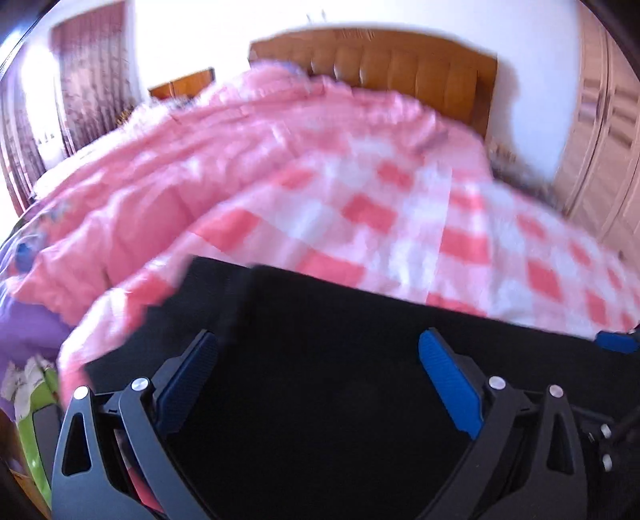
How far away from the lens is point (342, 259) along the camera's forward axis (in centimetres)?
21.8

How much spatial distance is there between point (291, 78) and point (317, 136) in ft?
3.310

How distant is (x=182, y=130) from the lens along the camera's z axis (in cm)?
64.6

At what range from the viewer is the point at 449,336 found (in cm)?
13.7

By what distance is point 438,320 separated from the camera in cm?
14.4

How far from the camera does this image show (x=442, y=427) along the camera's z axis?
103mm

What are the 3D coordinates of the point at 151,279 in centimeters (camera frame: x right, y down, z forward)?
(-14.3, 1.3, 17.6)

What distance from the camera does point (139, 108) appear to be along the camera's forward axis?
1.899 meters

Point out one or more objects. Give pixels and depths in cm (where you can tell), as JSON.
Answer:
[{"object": "brown padded headboard", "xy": [392, 76], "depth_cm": 110.3}, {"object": "bunched pink duvet", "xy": [180, 168], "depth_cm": 35.2}, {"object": "wardrobe", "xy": [600, 159]}]

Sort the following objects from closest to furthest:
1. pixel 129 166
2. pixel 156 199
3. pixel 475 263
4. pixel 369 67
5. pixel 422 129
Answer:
pixel 475 263
pixel 156 199
pixel 129 166
pixel 422 129
pixel 369 67

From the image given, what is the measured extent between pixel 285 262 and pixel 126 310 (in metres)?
0.146

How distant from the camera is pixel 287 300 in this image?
0.150m

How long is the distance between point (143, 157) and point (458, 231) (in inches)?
25.20

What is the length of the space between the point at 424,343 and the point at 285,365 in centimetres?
7.4

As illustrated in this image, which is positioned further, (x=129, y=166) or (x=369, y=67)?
(x=369, y=67)

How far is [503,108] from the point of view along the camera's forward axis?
97.9cm

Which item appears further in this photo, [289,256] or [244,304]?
[289,256]

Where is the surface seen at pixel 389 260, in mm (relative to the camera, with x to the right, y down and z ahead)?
(64, -4, 219)
